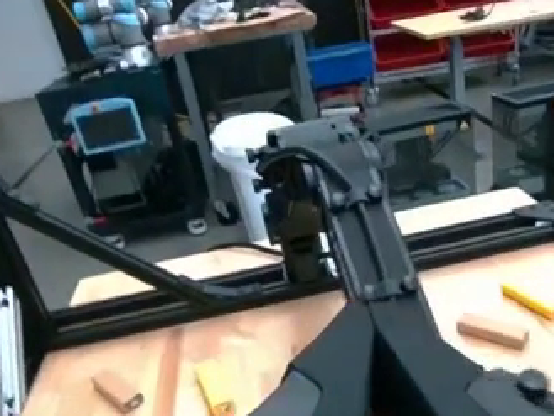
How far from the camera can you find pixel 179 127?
2.68 m

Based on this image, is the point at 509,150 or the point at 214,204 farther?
the point at 214,204

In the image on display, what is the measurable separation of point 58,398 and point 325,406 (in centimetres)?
65.8

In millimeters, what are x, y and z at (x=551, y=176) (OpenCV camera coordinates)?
(1282, -149, 2448)

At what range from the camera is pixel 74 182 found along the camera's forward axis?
271.2 centimetres

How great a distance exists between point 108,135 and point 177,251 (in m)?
0.61

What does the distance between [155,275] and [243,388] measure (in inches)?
7.53

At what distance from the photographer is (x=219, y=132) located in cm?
224.1

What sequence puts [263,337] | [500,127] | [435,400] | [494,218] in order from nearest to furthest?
[435,400]
[263,337]
[494,218]
[500,127]

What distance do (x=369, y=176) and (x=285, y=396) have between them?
30.1 centimetres

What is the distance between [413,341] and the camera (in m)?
0.08

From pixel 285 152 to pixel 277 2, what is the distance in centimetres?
248.3

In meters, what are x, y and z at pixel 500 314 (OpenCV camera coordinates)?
(0.261, 0.123, 0.610)

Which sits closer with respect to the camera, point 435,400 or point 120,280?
point 435,400

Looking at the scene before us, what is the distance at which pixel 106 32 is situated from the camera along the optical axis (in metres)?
2.47

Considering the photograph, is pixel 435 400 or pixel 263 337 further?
pixel 263 337

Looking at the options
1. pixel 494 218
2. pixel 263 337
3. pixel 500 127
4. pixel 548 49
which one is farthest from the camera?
pixel 548 49

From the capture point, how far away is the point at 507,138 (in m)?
2.48

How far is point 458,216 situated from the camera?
81.5 centimetres

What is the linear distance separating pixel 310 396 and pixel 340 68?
3.93 metres

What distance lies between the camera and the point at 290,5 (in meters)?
2.57

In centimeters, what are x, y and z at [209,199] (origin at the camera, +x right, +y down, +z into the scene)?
(-34.4, -4.1, 288.4)

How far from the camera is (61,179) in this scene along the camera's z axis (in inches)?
146.47
